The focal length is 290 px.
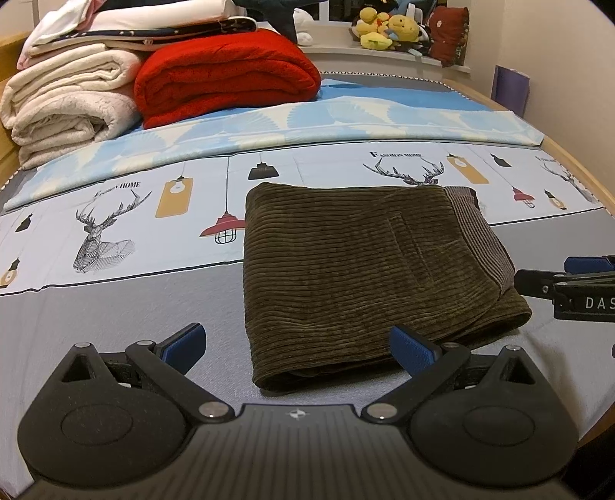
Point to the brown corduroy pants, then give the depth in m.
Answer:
[358, 265], 0.298 m

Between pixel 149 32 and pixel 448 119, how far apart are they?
100.9 centimetres

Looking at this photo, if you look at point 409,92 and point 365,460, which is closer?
point 365,460

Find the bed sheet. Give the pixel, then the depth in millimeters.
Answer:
(115, 215), 444 millimeters

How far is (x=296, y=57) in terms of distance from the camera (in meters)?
0.69

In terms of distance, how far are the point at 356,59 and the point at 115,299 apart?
138.7 centimetres

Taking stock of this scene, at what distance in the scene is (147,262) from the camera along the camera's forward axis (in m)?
0.37

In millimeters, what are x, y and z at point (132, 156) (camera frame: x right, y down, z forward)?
(-430, -255, 610)

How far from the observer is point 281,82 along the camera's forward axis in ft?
2.41

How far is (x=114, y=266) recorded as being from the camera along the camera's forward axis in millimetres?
359

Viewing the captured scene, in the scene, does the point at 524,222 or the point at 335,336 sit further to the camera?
the point at 524,222

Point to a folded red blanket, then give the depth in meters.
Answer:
(227,77), 0.685 meters

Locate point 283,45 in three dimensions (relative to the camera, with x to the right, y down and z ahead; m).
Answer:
(-0.052, -0.637, 0.698)

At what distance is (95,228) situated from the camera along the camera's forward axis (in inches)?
16.61

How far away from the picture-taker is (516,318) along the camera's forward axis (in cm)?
24.7

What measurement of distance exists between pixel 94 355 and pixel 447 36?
1.74 m

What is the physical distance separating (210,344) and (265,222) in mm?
151

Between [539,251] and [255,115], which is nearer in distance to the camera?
[539,251]

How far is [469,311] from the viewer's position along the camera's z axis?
239 millimetres

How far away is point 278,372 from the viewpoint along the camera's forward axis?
21.3 centimetres
